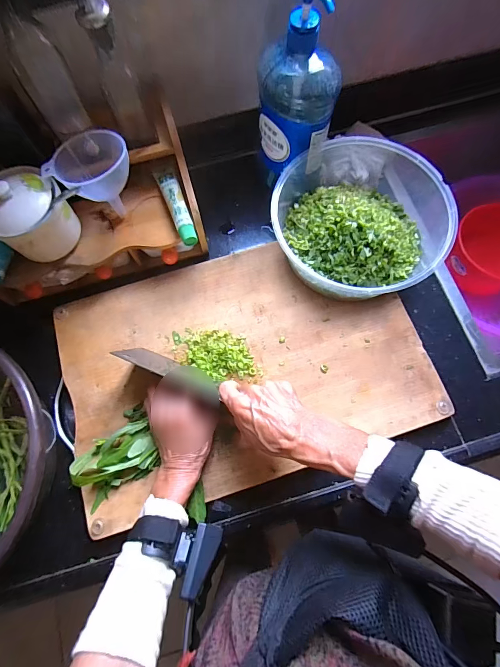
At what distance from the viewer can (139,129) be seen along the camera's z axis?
1.497 ft

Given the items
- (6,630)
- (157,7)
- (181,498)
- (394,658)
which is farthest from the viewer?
(6,630)

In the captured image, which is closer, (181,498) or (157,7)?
(181,498)

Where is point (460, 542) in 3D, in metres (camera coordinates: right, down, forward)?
(0.153, 0.152, 0.252)

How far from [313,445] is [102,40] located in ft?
1.544

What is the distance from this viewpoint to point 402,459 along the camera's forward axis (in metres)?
0.282

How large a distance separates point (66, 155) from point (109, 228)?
0.100 m

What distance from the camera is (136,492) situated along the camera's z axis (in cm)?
44.4

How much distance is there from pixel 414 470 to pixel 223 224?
454mm

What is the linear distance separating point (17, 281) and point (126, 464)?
0.297 metres

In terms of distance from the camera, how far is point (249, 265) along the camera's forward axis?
536mm

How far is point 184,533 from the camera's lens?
0.375 m

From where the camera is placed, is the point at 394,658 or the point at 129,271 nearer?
the point at 394,658

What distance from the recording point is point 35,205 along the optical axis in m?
0.413

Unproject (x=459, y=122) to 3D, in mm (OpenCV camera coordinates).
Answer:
(490, -494, 811)

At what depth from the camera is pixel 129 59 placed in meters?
0.440

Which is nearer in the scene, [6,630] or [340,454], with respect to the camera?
[340,454]

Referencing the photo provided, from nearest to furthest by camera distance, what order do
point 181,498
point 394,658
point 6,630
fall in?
point 394,658, point 181,498, point 6,630

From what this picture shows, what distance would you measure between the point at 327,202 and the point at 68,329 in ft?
1.378

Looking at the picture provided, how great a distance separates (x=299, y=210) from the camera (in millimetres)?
519

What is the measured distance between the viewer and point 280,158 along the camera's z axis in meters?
0.521

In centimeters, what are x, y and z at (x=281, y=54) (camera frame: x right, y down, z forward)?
(3.8, -33.8, 41.9)

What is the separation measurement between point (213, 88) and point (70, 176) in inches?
9.76
